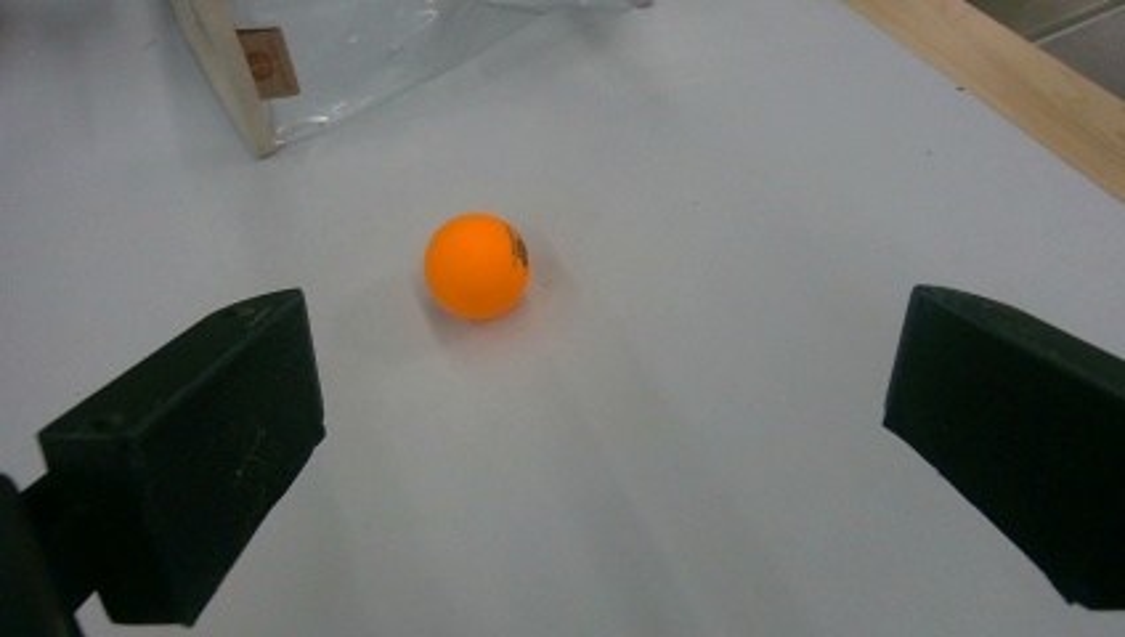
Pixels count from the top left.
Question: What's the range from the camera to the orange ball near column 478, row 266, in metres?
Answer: 0.207m

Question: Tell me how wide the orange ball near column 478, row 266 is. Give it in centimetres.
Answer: 3.8cm

